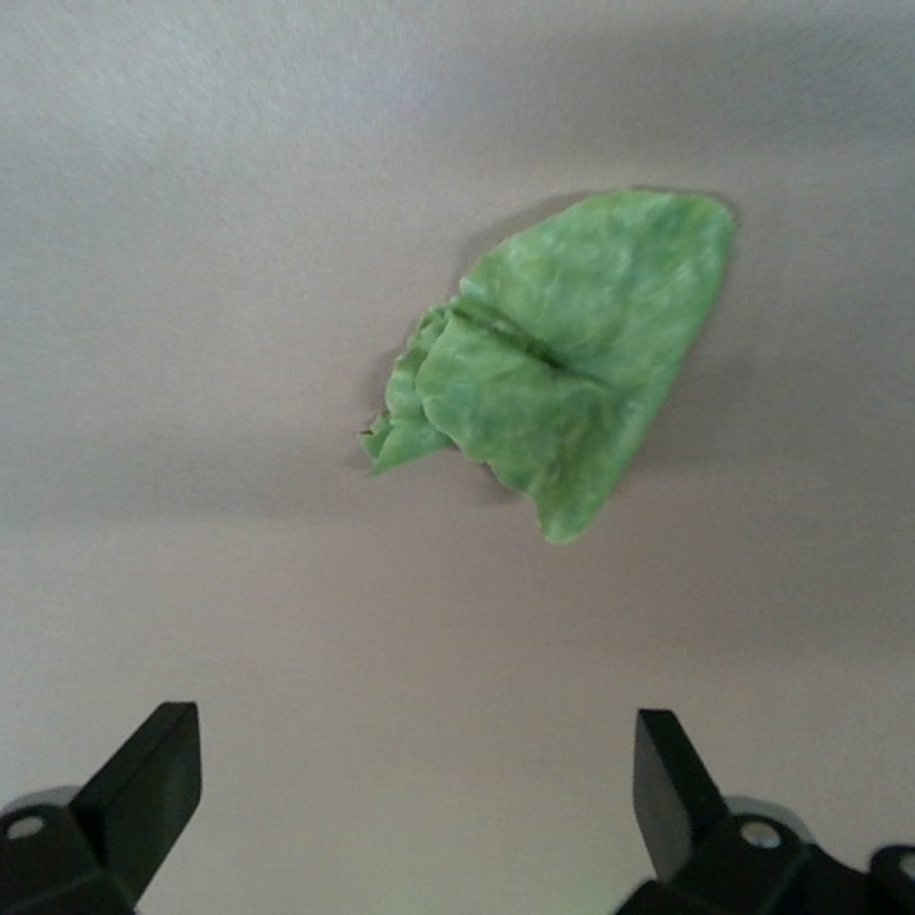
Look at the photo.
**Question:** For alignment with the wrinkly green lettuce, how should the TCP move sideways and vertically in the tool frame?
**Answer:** 3.5 centimetres to the right and 8.5 centimetres up

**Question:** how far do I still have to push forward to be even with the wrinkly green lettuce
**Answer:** About 8.4 centimetres

